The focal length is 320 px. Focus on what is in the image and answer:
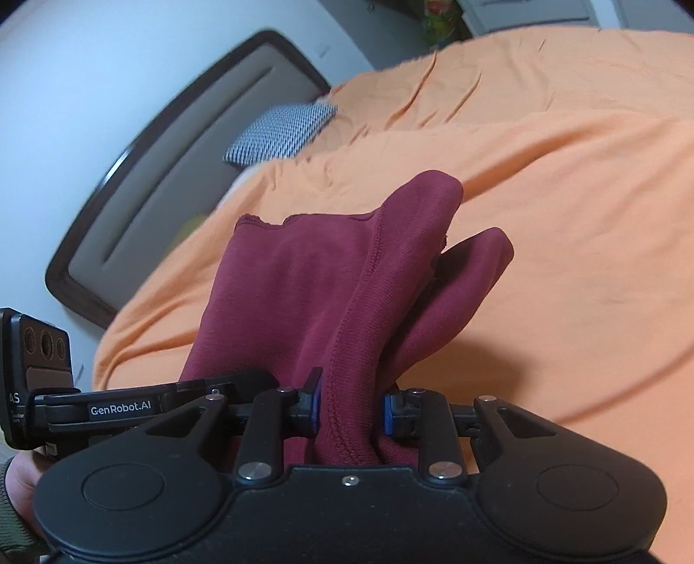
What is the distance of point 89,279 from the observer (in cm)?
105.4

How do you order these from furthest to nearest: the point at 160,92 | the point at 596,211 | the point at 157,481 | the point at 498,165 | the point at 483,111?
the point at 160,92, the point at 483,111, the point at 498,165, the point at 596,211, the point at 157,481

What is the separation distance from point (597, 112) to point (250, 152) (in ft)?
4.174

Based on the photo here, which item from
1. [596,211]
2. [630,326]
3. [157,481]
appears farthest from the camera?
[596,211]

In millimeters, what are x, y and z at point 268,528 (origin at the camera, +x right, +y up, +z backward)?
(-14, -38, -42)

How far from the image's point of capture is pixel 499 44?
0.826 metres

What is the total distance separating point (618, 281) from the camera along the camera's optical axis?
22.7 cm

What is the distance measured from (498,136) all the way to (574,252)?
8.94 inches

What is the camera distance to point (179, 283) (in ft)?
1.952

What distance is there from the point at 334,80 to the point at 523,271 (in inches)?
81.66

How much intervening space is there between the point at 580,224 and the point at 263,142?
127.5 cm

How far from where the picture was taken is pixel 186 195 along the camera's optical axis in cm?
124.4

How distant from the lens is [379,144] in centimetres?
59.1

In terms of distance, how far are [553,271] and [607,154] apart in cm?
19.3

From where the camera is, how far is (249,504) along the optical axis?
47 mm

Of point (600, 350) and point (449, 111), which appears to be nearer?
point (600, 350)

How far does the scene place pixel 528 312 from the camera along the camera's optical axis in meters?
0.275

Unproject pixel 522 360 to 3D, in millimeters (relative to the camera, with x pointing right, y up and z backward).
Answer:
(149, -58, -255)

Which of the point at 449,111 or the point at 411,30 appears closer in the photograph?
the point at 449,111

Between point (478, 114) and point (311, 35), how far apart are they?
64.45 inches

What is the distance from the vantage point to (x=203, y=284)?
608 mm

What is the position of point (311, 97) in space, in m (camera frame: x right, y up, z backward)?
(-0.225, 1.054, -1.495)

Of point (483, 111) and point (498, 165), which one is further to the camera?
point (483, 111)
